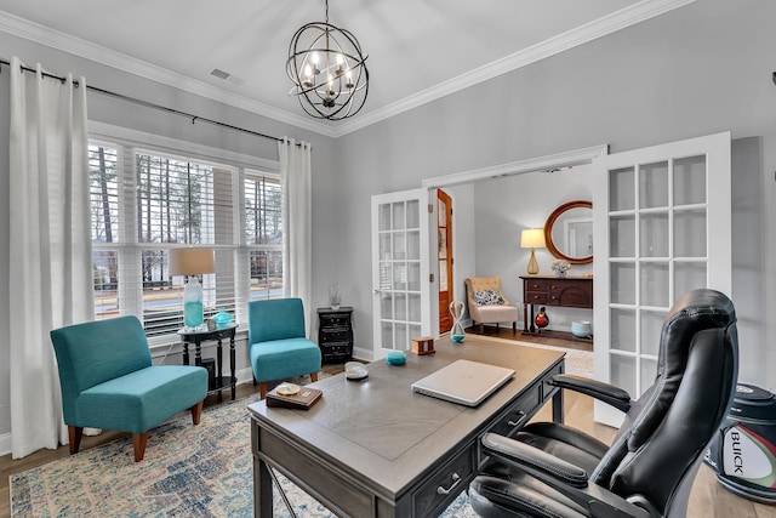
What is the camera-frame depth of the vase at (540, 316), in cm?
575.8
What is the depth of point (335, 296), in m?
4.35
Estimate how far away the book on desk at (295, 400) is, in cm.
134.6
